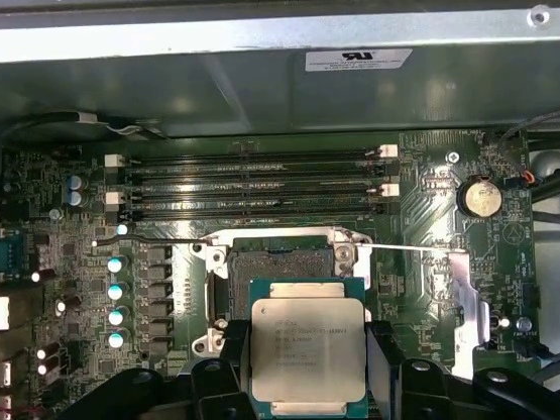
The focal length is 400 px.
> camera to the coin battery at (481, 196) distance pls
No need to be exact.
Approximately 22 centimetres.
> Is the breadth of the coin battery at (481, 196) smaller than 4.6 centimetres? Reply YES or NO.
YES.
